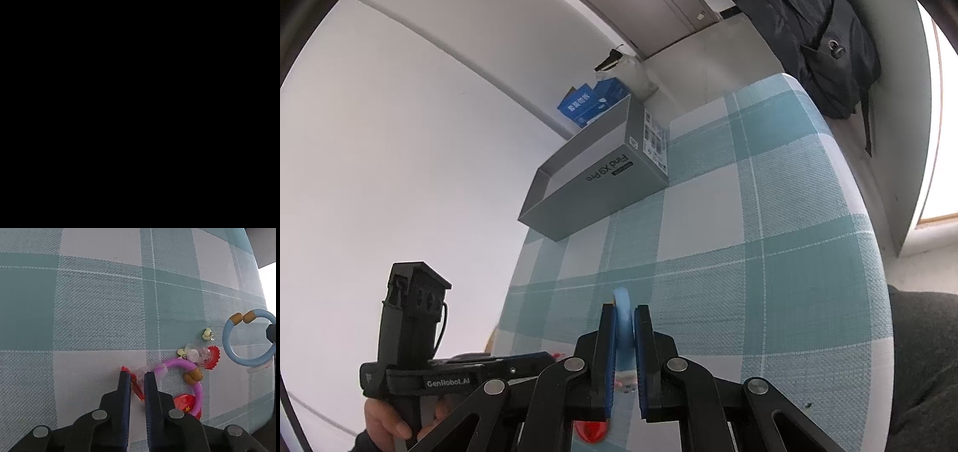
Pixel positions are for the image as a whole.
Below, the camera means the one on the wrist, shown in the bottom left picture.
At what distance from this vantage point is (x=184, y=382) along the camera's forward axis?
0.162 meters

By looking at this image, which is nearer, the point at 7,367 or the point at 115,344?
the point at 7,367

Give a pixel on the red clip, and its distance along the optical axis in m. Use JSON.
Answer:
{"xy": [135, 387], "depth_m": 0.137}

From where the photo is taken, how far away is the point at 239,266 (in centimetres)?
22.6

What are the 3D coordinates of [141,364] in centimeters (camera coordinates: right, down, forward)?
(0.3, 1.9, 14.5)

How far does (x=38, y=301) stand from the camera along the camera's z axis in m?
0.114

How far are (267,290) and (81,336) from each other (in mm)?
662

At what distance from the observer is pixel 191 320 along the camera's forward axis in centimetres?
17.3

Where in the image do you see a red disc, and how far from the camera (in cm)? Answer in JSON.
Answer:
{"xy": [183, 404], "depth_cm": 15.2}

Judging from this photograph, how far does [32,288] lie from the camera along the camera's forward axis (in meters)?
0.112

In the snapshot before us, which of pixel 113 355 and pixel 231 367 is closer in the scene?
pixel 113 355

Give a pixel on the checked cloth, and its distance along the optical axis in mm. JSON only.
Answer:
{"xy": [12, 307], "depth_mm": 105}

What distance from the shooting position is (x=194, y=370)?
15.2 centimetres

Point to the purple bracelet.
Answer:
(182, 368)

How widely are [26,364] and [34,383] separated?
0.013 m

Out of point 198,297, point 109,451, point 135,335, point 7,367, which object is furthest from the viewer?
point 198,297

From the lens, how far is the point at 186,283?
0.576 feet

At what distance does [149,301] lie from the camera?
154mm

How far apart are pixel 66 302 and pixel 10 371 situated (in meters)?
0.061

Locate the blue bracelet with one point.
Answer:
[248,342]

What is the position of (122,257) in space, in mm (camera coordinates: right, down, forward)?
(-13, -68, 147)

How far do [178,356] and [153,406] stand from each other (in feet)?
0.274
